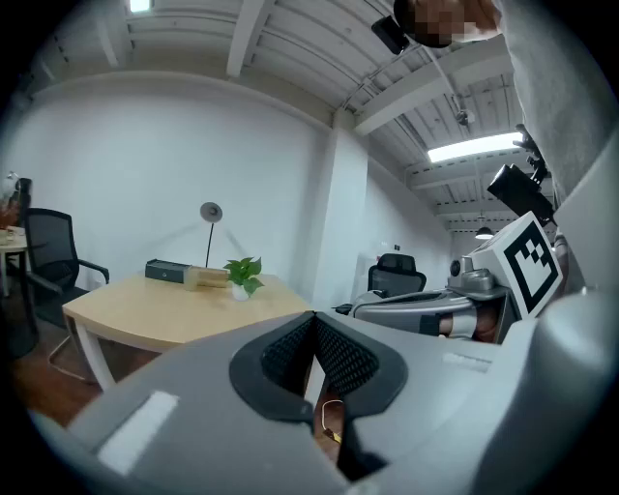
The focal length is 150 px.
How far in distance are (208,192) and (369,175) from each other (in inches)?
82.67

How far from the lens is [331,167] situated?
142.3cm

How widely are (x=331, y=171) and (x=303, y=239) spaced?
30.18 inches

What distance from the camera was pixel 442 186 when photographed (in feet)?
8.610

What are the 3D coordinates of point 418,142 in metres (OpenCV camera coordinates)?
(1.678, -1.610, 1.688)

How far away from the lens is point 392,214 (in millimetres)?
2323

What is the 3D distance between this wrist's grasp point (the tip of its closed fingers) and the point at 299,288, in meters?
1.468

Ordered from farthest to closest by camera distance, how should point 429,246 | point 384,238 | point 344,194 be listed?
point 429,246
point 384,238
point 344,194

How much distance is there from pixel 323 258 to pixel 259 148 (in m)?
1.237

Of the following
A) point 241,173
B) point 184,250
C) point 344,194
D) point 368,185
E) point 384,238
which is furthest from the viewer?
point 384,238

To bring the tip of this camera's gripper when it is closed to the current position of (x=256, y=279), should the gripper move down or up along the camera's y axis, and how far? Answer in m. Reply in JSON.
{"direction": "down", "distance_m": 0.110}

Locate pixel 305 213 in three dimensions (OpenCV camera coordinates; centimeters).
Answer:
(-5.9, -33.9, 150.8)

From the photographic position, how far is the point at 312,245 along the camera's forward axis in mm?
1457

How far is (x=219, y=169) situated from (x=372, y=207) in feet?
6.518

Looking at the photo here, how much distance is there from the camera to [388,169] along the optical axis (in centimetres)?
214.0

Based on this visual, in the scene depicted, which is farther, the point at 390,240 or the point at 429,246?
the point at 429,246

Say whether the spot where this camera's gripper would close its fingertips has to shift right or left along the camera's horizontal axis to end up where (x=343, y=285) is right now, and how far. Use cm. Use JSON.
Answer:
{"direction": "right", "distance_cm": 34.1}

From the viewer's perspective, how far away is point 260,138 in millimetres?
1214

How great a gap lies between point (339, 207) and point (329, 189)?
0.213m

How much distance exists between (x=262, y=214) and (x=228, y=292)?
80.6 cm

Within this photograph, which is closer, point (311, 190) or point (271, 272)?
point (271, 272)

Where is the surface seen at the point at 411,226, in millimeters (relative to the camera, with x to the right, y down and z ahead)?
(2129, -395, 2720)

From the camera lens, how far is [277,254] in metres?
1.377

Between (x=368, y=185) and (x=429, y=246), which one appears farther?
(x=429, y=246)

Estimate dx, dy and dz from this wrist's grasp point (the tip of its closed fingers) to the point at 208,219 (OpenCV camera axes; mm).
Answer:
(-643, -212, 682)

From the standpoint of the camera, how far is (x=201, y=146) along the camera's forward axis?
954 millimetres

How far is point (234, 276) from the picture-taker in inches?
24.12
